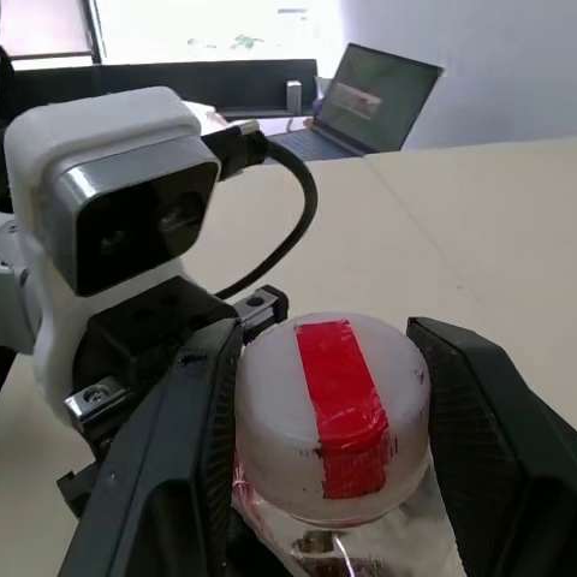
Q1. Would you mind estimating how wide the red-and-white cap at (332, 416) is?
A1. Width-wise, the red-and-white cap at (332, 416) comes in at 3.4 centimeters.

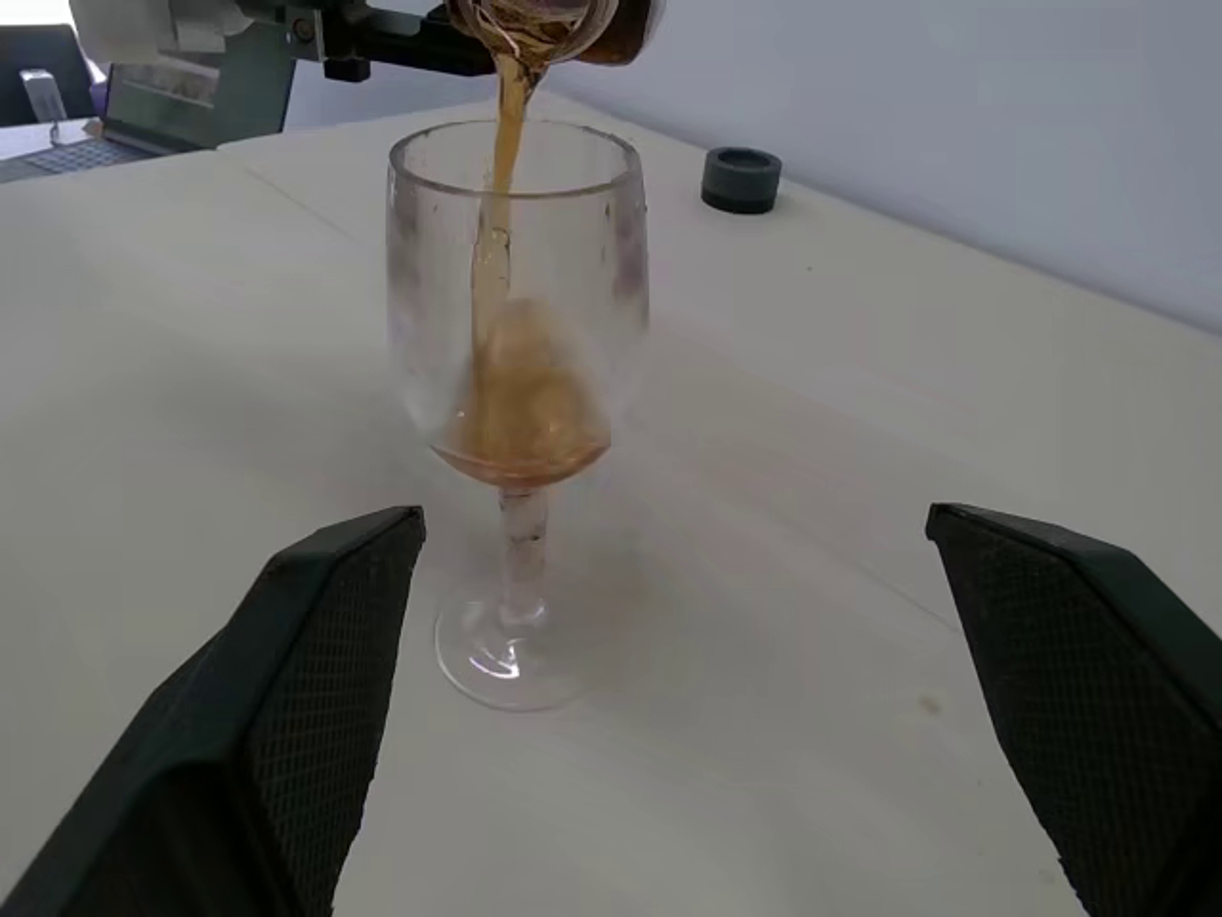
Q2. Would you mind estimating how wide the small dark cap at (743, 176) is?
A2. Width-wise, the small dark cap at (743, 176) comes in at 6.3 centimeters.

